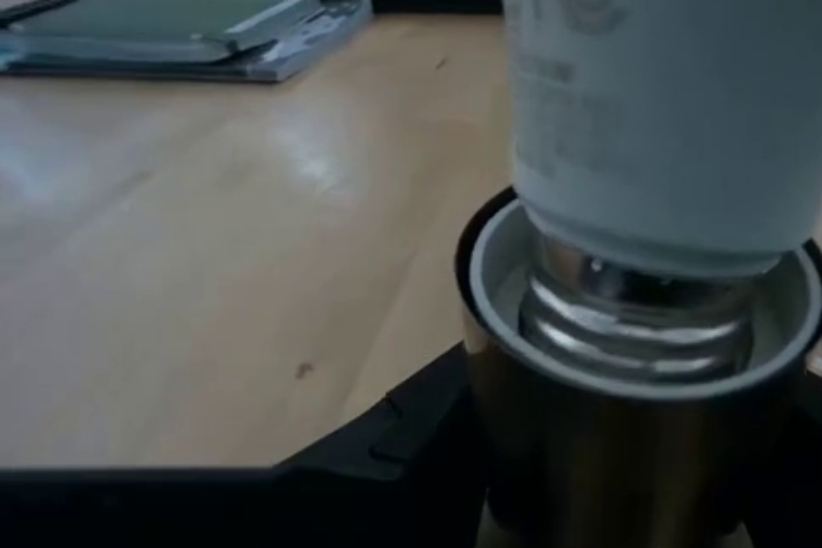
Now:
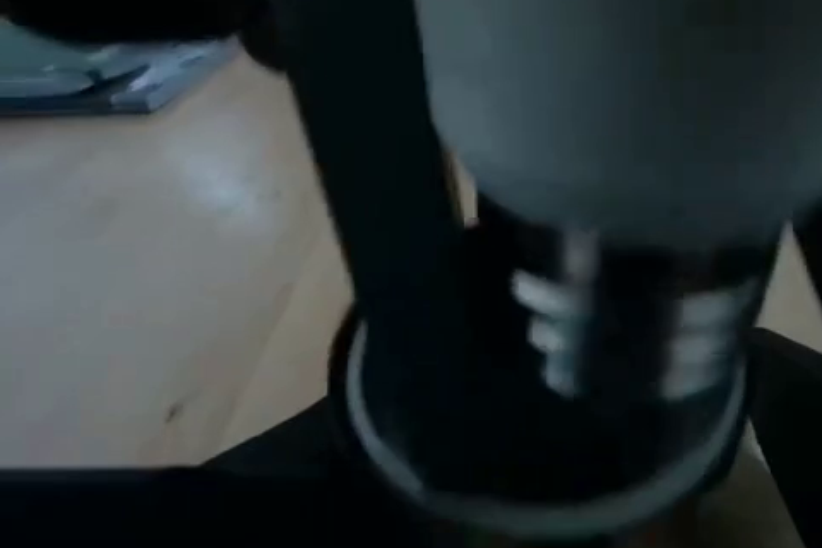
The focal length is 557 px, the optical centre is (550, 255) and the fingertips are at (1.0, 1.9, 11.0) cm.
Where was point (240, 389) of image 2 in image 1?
[365, 352]
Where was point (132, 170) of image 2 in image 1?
[258, 137]
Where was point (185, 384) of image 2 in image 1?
[313, 345]
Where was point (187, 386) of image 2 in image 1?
[315, 346]
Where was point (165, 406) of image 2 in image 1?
[294, 365]
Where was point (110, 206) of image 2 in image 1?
[239, 170]
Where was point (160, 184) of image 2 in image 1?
[283, 153]
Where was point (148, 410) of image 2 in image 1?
[279, 368]
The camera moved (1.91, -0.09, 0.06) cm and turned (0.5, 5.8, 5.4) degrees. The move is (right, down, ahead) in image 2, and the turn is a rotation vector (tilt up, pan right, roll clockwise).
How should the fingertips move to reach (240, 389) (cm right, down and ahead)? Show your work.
In image 1: (365, 352)
Lens distortion: small
Corrected for the turn = (365, 352) rotated by (-0.5, -5.8, -5.4) degrees = (310, 381)
Disparity in x = 310 - 240 = 70 px
Pixels from centre = 310 - 550 = -240 px
Depth = (focal length * move right - pixels from centre * move ahead) / disparity = (557 * 1.91 - (-240) * 0.06) / 70 = (1063.87 - (-14.4)) / 70 = 1078.27 / 70 = 15.4 cm
Right of the camera = (x - centre x) * depth / focal length = (240 - 550) * 15.4 / 557 = -8.6 cm
Down from the camera = (y - centre y) * depth / focal length = (389 - 255) * 15.4 / 557 = 3.7 cm
Offset = (right, down, depth) - fingertips = (-8.6, 3.7, 15.4) - (1.0, 1.9, 11.0) = (-9.6, 1.8, 4.4) cm
Would the fingertips close on that exact spot? no
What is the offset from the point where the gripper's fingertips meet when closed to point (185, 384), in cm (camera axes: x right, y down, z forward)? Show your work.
In image 1: (313, 345)
Lens distortion: small
Corrected for the turn = (313, 345) rotated by (-0.5, -5.8, -5.4) degrees = (253, 380)
Disparity in x = 253 - 185 = 68 px
Pixels from centre = 253 - 550 = -297 px
Depth = (focal length * move right - pixels from centre * move ahead) / disparity = (557 * 1.91 - (-297) * 0.06) / 68 = (1063.87 - (-17.82)) / 68 = 1081.69 / 68 = 15.9 cm
Right of the camera ≈ -10.6 cm
Down from the camera ≈ 3.7 cm
Offset = (right, down, depth) - fingertips = (-10.6, 3.7, 15.9) - (1.0, 1.9, 11.0) = (-11.6, 1.8, 4.9) cm
Would the fingertips close on that exact spot? no
